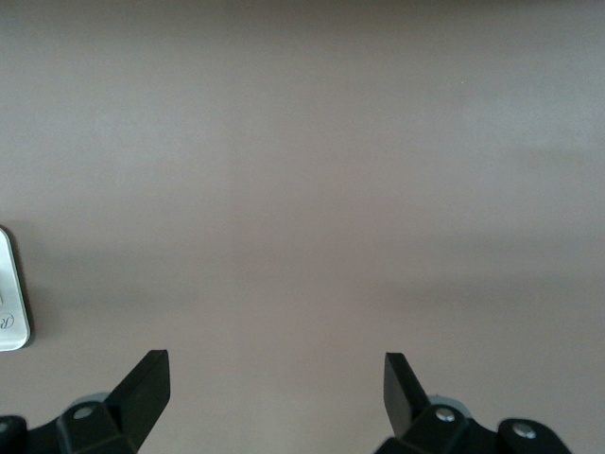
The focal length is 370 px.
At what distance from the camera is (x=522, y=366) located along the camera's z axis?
23.87 inches

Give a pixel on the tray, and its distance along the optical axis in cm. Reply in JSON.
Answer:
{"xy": [8, 294], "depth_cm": 61.3}

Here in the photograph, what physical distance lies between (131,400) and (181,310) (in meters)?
0.523

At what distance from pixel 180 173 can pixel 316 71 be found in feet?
0.857

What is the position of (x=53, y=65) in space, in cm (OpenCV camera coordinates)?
(-38.5, -24.9, 55.5)

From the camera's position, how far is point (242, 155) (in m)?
0.567

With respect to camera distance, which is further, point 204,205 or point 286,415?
point 286,415

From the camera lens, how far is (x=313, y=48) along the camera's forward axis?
539mm

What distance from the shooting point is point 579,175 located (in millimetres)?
555

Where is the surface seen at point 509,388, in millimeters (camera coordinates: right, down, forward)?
(346, 270, 613)

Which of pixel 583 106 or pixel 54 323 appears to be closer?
pixel 583 106

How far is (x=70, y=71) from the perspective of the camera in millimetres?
555

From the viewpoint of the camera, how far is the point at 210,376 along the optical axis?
628 mm

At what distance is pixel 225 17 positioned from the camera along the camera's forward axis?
536 millimetres

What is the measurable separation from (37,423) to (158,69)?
654 millimetres

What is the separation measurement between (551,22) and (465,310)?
1.468ft

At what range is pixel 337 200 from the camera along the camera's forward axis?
0.573 metres

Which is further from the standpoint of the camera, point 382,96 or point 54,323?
point 54,323
